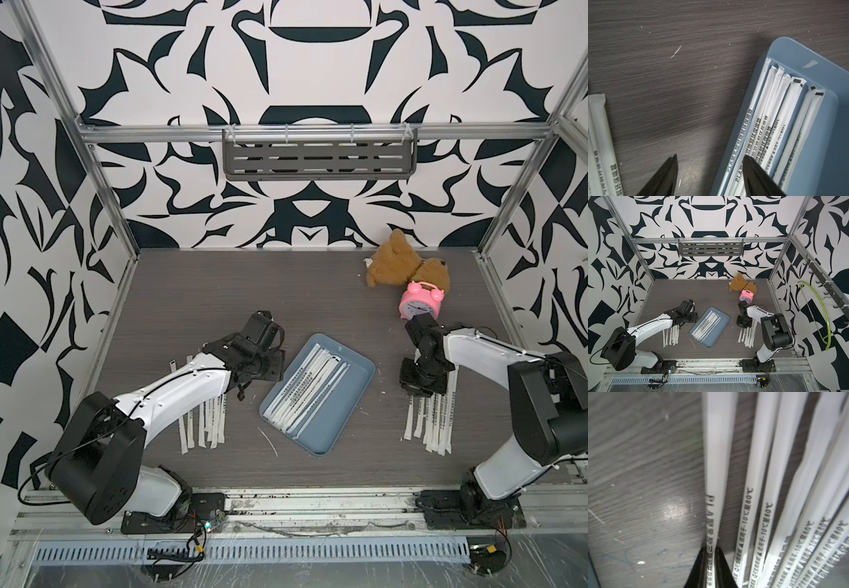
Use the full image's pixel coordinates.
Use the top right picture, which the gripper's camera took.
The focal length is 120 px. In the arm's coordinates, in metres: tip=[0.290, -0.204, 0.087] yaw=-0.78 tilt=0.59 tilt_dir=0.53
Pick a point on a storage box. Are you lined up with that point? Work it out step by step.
Storage box: pixel (844, 142)
Going straight down, the gripper lands at: (698, 142)
Offset right in the image ≈ 0.228 m
Offset up in the image ≈ -0.005 m
Image right, in the arm's axes = (cos(yaw), sin(yaw)) = (cos(-0.78), sin(-0.78)) = (0.711, -0.703)
Image up, in the arm's axes = (-sin(yaw), cos(yaw)) = (0.703, 0.711)
Move = offset right × image right + offset up × image up = 0.228 × (0.711, -0.703) + (-0.005) × (0.703, 0.711) = (0.159, -0.164) m
New position = tip + move = (0.290, -0.204) + (0.159, -0.164) = (0.449, -0.368) m
Length of the move = √(0.159² + (-0.164)²) = 0.228 m
Lined up (within 0.02 m)? 0.228 ≥ 0.02, so no
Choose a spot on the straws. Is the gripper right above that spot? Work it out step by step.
Straws: pixel (790, 115)
Going straight down, the gripper lands at: (698, 142)
Offset right in the image ≈ 0.146 m
Offset up in the image ≈ 0.035 m
Image right, in the arm's axes = (cos(yaw), sin(yaw)) = (cos(-0.78), sin(-0.78)) = (0.711, -0.703)
Image up, in the arm's axes = (-sin(yaw), cos(yaw)) = (0.703, 0.711)
Move = offset right × image right + offset up × image up = 0.146 × (0.711, -0.703) + 0.035 × (0.703, 0.711) = (0.128, -0.078) m
New position = tip + move = (0.290, -0.204) + (0.128, -0.078) = (0.418, -0.282) m
Length of the move = √(0.128² + (-0.078)²) = 0.150 m
Lined up (within 0.02 m)? 0.150 ≥ 0.02, so no
